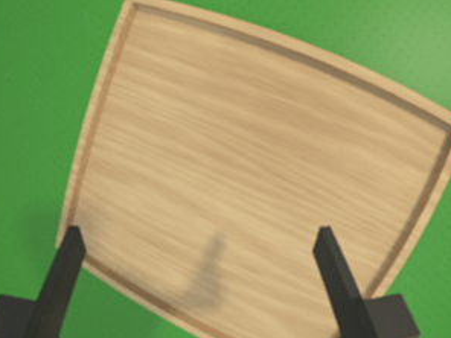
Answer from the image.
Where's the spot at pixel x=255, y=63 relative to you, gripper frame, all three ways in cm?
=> Right: 4.2 centimeters, up: 4.2 centimeters, forward: 13.8 centimeters.
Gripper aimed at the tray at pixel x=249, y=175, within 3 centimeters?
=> No.
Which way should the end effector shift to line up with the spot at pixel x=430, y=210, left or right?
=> Right.
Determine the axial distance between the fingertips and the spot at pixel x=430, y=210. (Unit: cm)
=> 4.7 centimeters.
